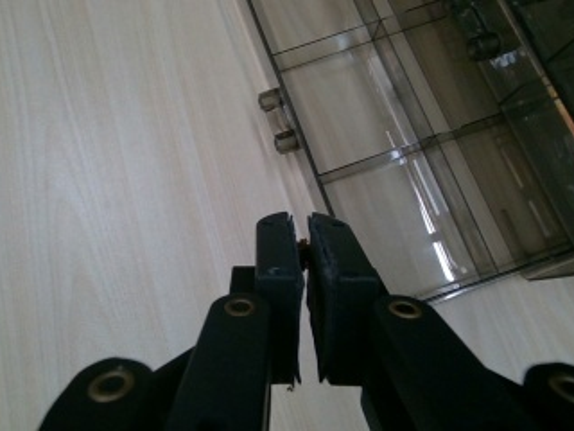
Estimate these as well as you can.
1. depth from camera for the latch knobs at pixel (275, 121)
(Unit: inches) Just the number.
9
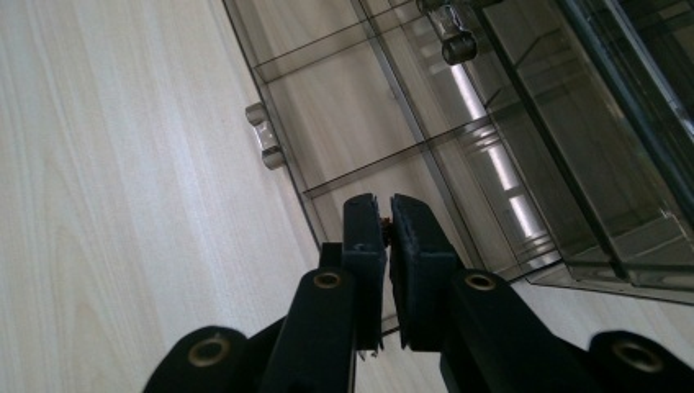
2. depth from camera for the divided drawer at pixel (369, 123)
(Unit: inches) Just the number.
8
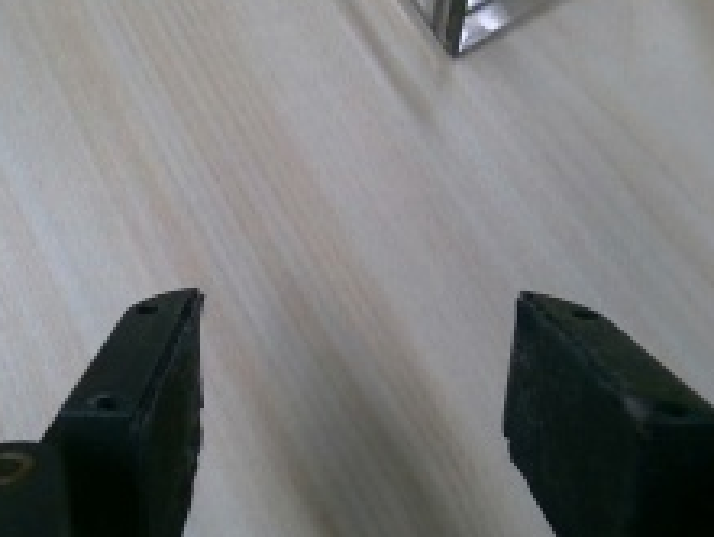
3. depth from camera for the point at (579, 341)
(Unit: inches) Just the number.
3
